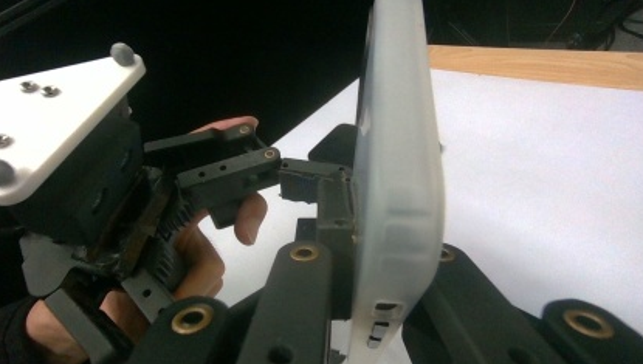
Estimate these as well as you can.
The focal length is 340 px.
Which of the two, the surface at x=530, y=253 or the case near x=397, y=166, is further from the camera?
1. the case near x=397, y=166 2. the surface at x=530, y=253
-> 2
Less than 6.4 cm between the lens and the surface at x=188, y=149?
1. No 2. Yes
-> 1
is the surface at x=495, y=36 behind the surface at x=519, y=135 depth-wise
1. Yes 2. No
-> 1
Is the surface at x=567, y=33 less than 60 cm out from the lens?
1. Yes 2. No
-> 2
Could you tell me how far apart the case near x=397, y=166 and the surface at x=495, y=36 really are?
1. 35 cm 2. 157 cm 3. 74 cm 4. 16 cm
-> 2
